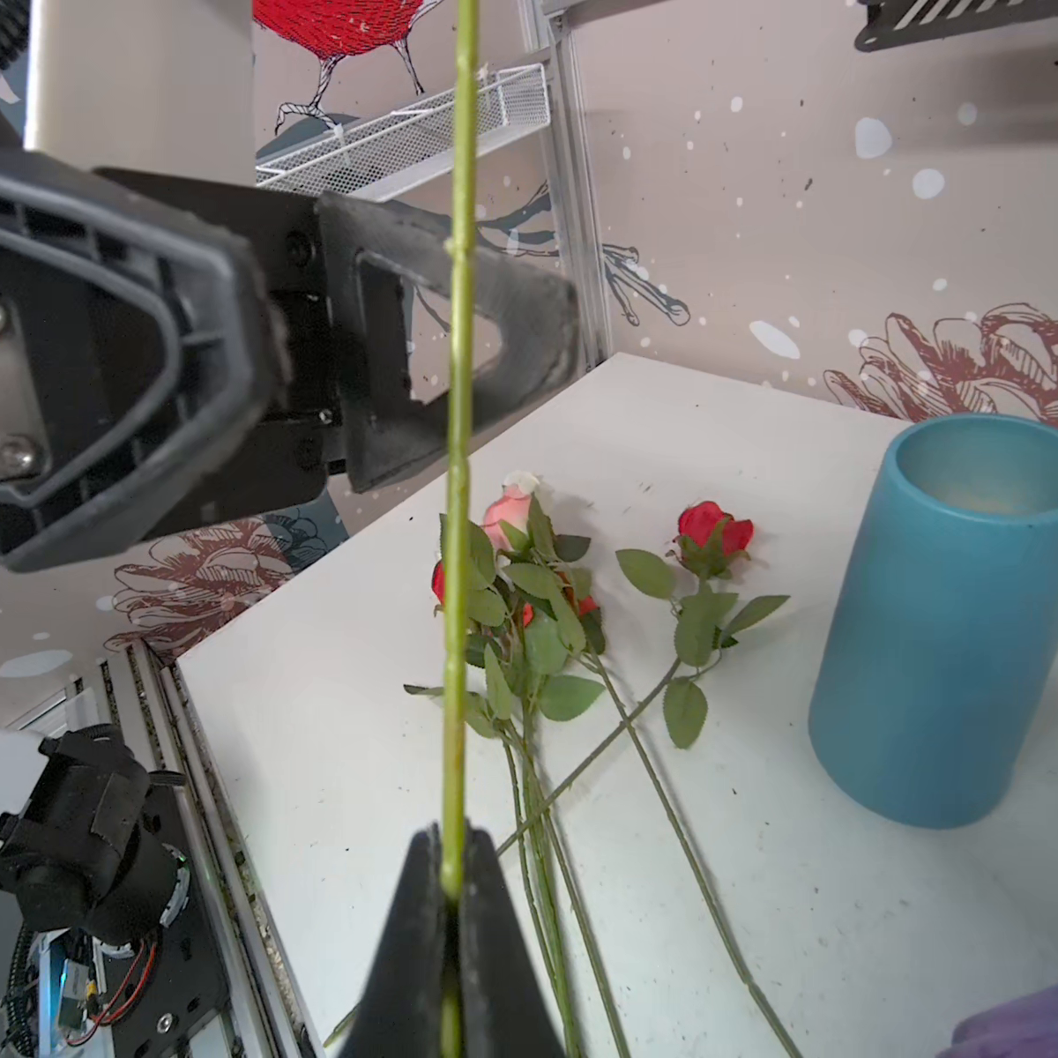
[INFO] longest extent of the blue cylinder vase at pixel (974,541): 21.7 cm
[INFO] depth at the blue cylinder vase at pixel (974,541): 23.3 cm
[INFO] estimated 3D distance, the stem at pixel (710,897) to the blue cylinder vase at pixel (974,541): 23.6 cm
